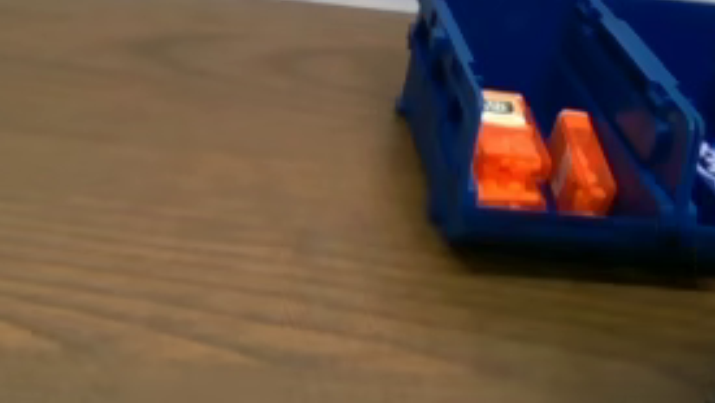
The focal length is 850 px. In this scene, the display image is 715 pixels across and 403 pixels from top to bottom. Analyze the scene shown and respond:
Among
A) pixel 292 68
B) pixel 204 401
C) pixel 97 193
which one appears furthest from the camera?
pixel 292 68

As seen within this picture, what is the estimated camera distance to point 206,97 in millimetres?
490

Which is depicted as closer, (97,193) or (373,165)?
(97,193)

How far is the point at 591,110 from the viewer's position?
1.537 feet

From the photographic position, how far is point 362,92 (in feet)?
1.74

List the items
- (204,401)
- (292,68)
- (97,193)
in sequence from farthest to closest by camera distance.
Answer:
(292,68)
(97,193)
(204,401)

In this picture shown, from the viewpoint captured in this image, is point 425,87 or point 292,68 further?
point 292,68

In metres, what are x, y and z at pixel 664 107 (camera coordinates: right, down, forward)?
(0.141, -0.044, 0.406)

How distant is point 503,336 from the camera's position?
0.37 m

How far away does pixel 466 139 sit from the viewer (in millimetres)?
397

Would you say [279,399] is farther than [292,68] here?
No

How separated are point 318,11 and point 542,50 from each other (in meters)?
0.18

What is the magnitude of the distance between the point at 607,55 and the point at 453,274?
15.3cm

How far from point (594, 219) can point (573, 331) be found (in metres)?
0.05

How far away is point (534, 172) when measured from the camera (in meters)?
0.43

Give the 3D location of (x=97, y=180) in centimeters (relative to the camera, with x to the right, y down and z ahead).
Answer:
(-12.9, -1.0, 40.7)

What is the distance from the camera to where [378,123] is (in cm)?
50.0

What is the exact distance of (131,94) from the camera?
47.8 cm

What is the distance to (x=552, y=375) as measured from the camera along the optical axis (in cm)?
36.0

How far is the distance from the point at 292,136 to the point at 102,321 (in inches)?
6.87

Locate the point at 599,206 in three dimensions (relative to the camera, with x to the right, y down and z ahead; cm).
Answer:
(11.7, 0.2, 43.1)

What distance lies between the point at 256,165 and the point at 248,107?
58mm

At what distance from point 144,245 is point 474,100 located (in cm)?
16.4
